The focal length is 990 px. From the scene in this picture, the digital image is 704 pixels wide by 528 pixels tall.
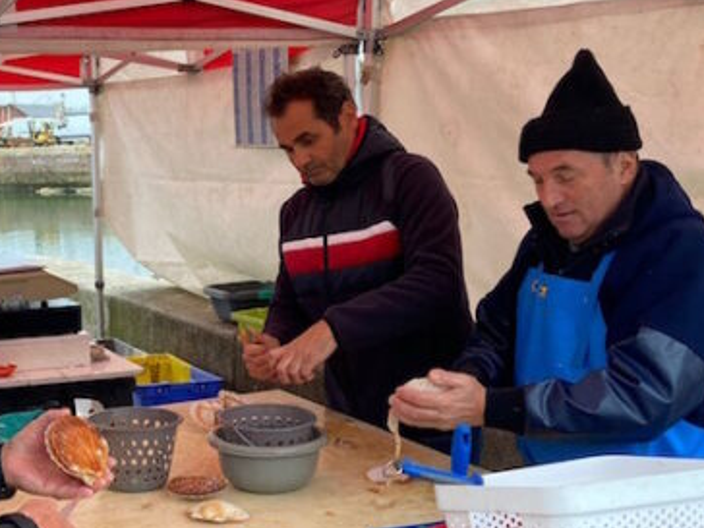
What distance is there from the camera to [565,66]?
14.6 feet

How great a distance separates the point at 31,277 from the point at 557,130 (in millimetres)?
4233

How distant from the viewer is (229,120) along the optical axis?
24.0 ft

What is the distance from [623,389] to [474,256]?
9.71 ft

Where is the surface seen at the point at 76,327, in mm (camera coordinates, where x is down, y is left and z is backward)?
(320, 1382, -4840)

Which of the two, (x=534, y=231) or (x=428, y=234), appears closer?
(x=534, y=231)

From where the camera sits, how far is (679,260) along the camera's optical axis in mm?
2193

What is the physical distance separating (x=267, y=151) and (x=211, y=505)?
493cm

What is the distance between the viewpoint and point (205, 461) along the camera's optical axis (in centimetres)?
261

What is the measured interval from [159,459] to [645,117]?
2.60 metres

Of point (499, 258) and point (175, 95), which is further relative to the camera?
point (175, 95)

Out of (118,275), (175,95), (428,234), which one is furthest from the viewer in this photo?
(118,275)

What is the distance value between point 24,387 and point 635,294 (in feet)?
9.94

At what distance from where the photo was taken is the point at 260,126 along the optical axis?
22.4 ft

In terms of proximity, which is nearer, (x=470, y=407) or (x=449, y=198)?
(x=470, y=407)

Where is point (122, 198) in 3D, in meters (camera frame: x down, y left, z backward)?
(-0.59, 2.03, -8.63)

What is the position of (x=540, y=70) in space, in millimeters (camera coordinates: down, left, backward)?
(-847, -809, -4559)

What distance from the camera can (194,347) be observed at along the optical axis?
734 centimetres

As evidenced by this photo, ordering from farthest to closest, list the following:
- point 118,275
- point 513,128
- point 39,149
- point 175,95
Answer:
point 39,149, point 118,275, point 175,95, point 513,128

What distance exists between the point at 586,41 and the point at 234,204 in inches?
142

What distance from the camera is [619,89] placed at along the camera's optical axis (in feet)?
13.7

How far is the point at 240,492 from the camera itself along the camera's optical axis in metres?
2.36

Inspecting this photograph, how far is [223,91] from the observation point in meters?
7.34
